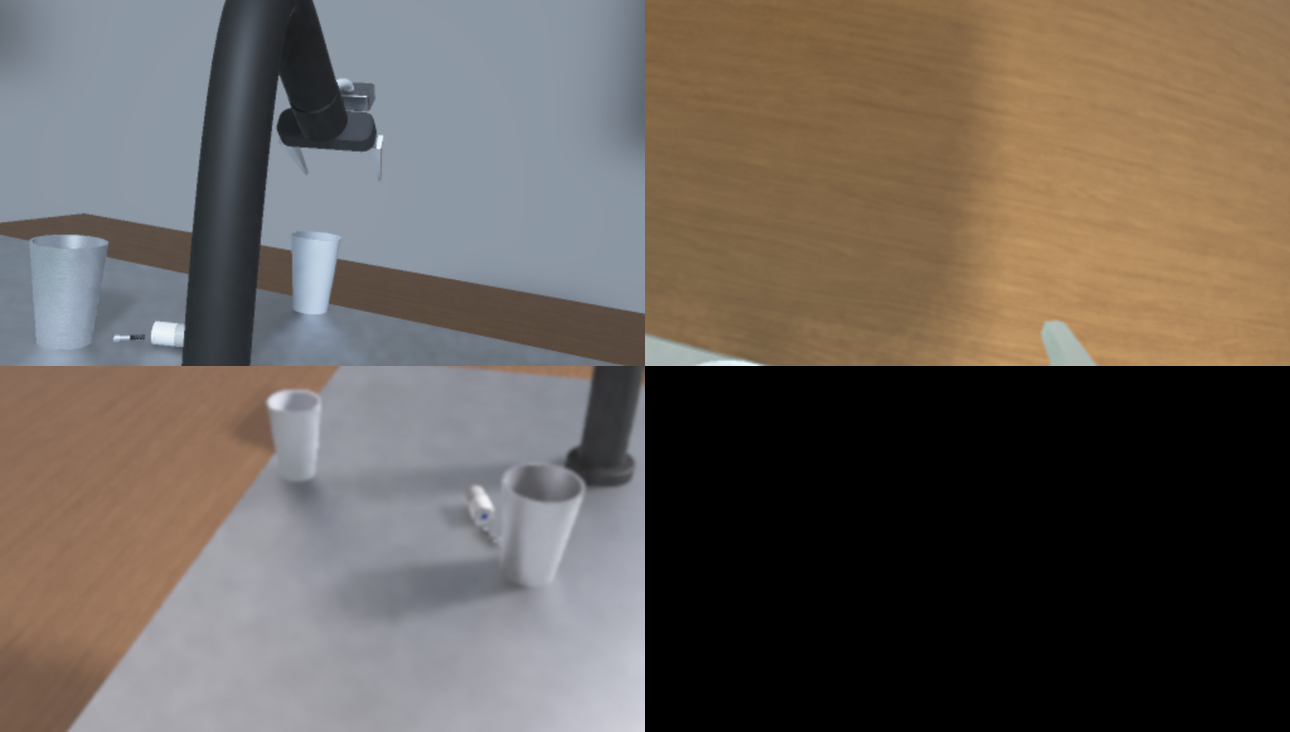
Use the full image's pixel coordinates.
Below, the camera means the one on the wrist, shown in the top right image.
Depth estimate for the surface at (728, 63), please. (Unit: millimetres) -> 1341
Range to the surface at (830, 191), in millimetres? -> 1224
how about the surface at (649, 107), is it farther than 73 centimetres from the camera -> Yes
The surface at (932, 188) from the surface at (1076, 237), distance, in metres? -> 0.39
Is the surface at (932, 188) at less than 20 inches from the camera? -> No
